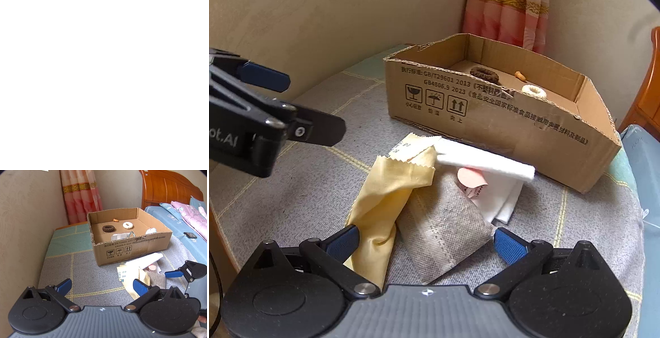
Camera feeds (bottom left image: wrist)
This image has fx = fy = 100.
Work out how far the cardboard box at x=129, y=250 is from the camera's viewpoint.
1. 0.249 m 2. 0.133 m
1. 0.249 m
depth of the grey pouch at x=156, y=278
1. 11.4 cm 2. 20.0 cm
2. 20.0 cm
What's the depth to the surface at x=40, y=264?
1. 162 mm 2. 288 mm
2. 288 mm
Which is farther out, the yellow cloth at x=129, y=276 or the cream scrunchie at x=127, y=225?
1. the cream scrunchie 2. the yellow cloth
1. the cream scrunchie
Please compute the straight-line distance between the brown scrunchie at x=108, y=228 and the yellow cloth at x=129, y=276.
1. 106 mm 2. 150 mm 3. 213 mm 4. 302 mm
3. 213 mm
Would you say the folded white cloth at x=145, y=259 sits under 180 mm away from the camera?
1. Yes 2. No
2. No
